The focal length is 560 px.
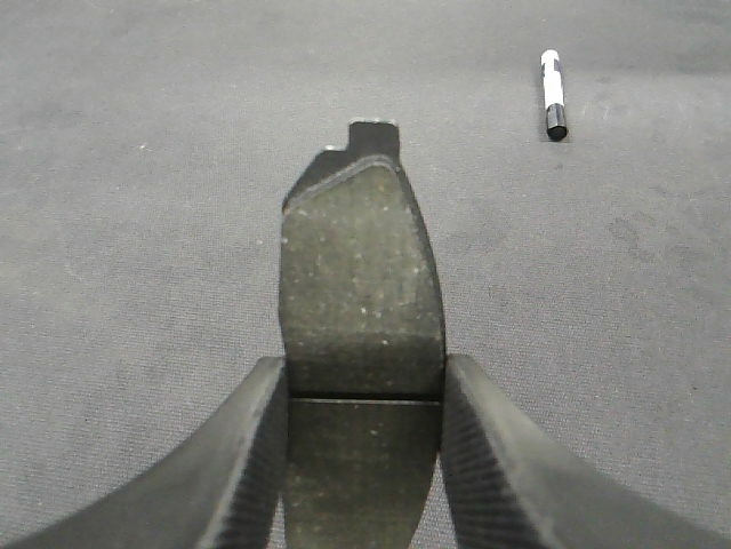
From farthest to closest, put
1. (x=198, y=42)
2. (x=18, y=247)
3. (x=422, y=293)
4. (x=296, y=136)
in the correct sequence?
(x=198, y=42)
(x=296, y=136)
(x=18, y=247)
(x=422, y=293)

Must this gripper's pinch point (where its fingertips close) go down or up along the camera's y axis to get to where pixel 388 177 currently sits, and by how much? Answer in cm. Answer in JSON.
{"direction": "up", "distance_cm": 4.7}

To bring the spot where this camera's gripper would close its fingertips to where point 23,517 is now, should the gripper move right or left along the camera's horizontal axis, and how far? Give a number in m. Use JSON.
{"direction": "left", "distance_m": 0.184}

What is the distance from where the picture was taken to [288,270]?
0.381ft

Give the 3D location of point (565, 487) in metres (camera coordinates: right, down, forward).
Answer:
(0.025, 0.029, 0.072)

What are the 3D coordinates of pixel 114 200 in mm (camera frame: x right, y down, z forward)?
(-209, -48, 481)

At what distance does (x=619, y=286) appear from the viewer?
0.39 m

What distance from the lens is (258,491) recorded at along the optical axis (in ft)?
0.30

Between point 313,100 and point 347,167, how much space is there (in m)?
0.48

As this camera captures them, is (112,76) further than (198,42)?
No

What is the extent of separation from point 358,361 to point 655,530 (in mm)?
66

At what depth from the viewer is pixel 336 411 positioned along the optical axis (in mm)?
121

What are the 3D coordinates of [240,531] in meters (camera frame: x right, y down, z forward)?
(-0.017, 0.038, 0.079)

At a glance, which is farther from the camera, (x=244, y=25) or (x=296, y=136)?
(x=244, y=25)

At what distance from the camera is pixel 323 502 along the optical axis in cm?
12.9

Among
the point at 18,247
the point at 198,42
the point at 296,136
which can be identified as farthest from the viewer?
the point at 198,42

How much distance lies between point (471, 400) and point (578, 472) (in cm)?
2.3

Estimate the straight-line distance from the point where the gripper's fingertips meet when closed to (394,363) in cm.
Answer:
1.1

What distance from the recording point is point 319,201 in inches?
4.58

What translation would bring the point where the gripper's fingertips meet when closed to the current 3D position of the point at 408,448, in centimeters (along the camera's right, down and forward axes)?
(1.0, 1.2, 0.4)

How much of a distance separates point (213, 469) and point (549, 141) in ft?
1.58

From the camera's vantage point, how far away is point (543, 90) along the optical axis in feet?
1.83

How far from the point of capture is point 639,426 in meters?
0.32

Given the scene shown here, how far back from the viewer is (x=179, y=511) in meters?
0.07

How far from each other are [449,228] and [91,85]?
16.97 inches

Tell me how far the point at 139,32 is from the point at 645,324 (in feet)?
2.11

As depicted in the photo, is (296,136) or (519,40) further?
(519,40)
